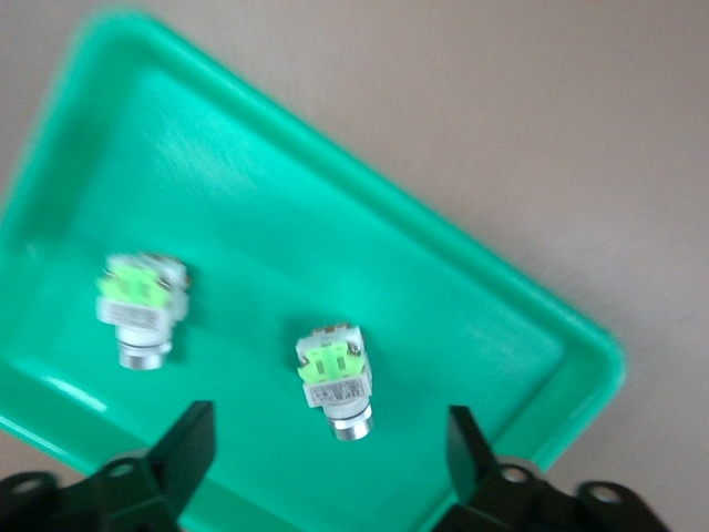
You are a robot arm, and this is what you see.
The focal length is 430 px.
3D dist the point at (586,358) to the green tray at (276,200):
20.2 cm.
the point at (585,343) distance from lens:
24.3 cm.
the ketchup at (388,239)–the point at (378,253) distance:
Can't see any ketchup.
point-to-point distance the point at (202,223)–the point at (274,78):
9.0 cm.
